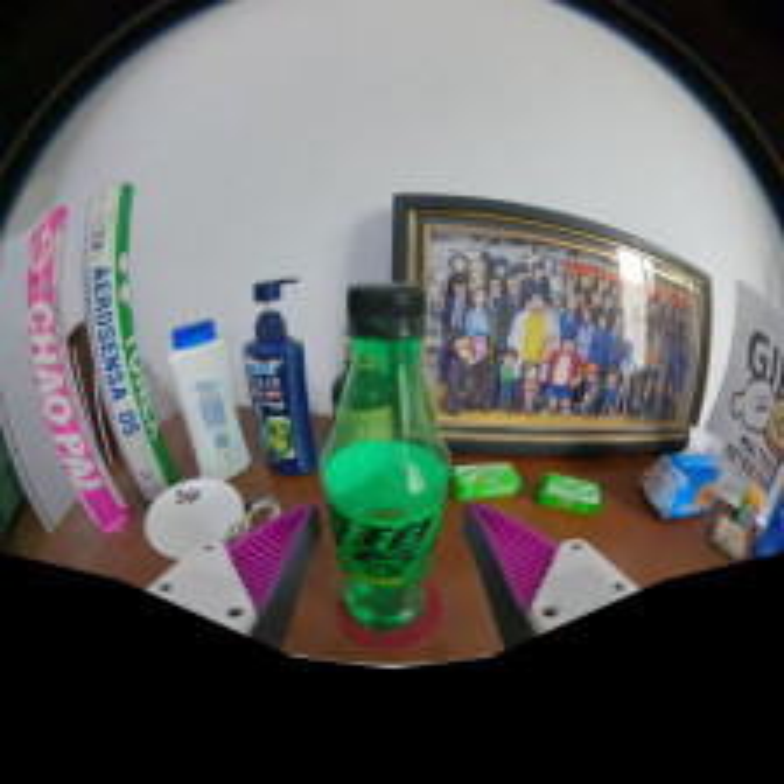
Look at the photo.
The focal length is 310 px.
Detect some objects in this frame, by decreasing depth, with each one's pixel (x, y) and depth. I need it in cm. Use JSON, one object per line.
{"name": "framed group picture", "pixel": [547, 334], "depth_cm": 37.8}
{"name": "green soap package", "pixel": [491, 477], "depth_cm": 35.1}
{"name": "green soap package", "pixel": [561, 491], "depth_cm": 31.8}
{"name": "dark blue pump bottle", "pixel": [274, 362], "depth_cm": 31.5}
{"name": "white bottle with blue cap", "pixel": [197, 362], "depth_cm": 29.3}
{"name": "white cup", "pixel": [190, 512], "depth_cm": 21.4}
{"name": "red round coaster", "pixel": [425, 624], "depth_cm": 19.9}
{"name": "green soda bottle", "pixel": [386, 463], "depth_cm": 11.8}

